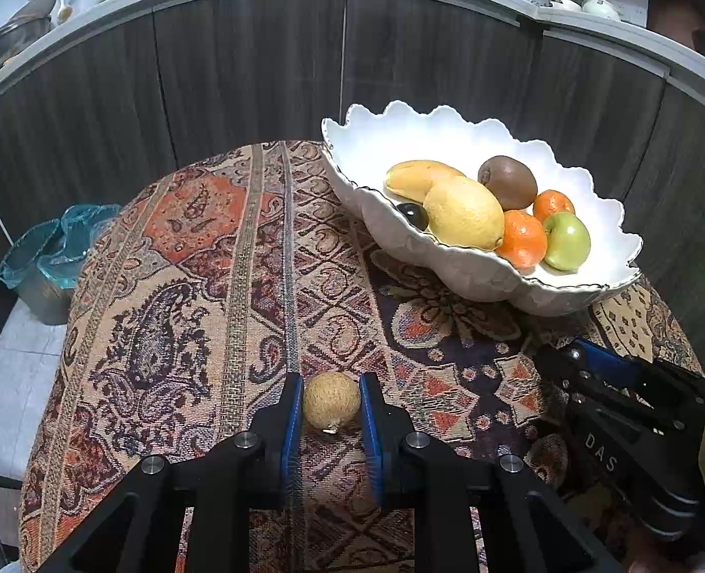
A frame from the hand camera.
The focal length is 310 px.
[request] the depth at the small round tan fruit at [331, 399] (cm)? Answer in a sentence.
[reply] The small round tan fruit at [331, 399] sits 10.4cm from the camera.
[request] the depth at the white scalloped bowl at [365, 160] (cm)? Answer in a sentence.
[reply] The white scalloped bowl at [365, 160] sits 27.0cm from the camera.
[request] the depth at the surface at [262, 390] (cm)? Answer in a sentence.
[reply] The surface at [262, 390] sits 14.3cm from the camera.
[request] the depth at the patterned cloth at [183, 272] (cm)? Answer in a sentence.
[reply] The patterned cloth at [183, 272] sits 19.3cm from the camera.
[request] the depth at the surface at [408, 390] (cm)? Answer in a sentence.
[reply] The surface at [408, 390] sits 15.4cm from the camera.
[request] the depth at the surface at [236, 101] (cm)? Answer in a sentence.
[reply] The surface at [236, 101] sits 56.0cm from the camera.
